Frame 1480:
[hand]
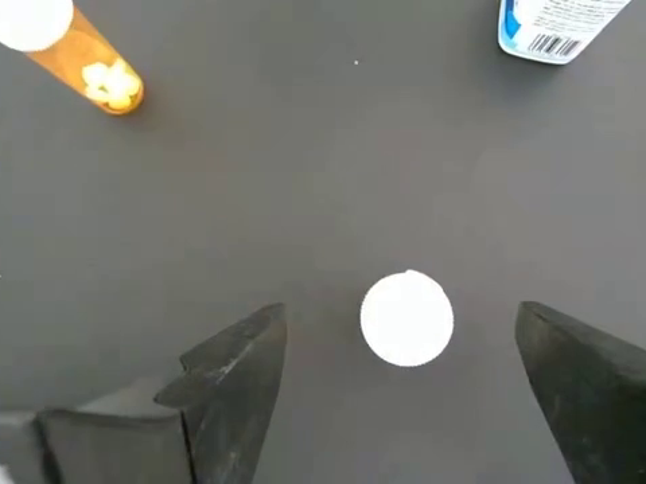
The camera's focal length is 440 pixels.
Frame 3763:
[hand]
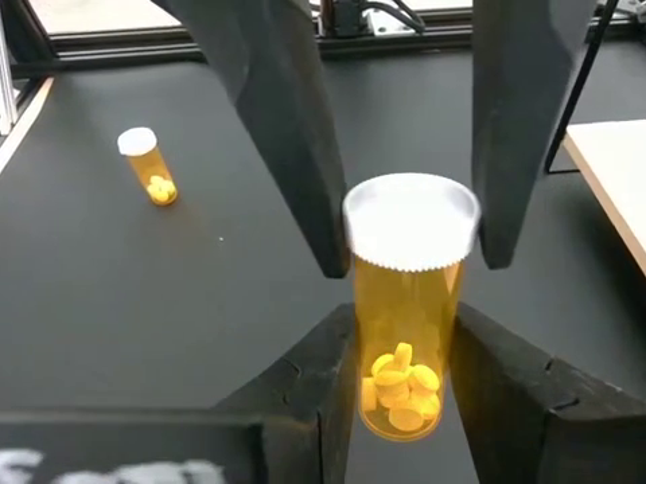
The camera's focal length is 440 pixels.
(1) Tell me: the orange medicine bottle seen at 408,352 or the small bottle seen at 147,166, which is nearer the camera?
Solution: The orange medicine bottle is closest.
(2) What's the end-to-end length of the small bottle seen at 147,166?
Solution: Around 6.5 cm, longest side.
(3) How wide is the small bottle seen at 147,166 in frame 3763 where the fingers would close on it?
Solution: roughly 2.5 cm
